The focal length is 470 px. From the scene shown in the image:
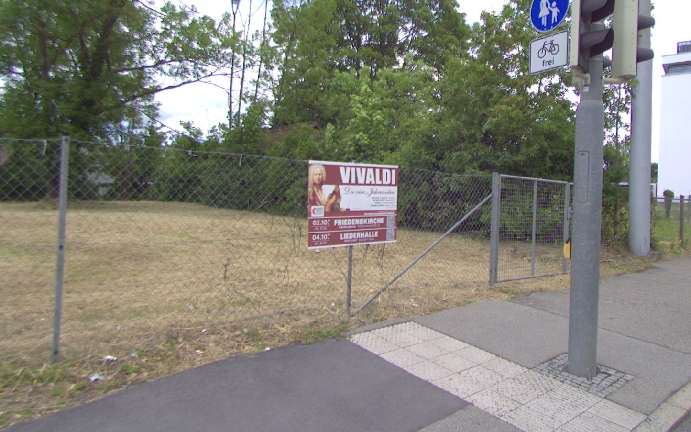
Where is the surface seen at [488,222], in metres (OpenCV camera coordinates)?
(3.34, 0.14, 10.88)

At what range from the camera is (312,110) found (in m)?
24.8

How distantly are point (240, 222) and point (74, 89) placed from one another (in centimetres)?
829

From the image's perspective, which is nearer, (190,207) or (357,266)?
(357,266)

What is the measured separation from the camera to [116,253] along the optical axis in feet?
25.9

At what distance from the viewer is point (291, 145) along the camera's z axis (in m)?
17.0

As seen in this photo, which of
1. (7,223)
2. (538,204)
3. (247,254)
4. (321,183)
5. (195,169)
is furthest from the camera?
(195,169)

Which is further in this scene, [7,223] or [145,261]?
[7,223]

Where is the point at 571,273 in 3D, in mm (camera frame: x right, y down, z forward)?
(3663, 902, 7506)

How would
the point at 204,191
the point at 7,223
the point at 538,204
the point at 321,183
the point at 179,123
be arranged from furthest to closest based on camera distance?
the point at 179,123 > the point at 204,191 > the point at 7,223 > the point at 538,204 > the point at 321,183

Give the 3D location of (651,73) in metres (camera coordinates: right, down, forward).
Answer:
(6.21, -2.77, 9.08)

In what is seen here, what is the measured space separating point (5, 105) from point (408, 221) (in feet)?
46.3

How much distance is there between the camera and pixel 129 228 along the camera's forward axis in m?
10.7

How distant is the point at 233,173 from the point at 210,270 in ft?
40.7

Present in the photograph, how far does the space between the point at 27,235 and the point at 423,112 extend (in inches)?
418

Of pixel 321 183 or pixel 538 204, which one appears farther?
pixel 538 204

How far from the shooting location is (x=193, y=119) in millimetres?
26052

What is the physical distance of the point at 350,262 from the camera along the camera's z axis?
816 centimetres

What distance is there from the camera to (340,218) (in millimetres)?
4889

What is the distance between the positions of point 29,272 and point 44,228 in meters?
4.86

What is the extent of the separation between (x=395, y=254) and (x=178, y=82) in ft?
42.0

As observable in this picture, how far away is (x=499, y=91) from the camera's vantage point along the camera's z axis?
34.0ft

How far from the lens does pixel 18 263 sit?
7056 millimetres
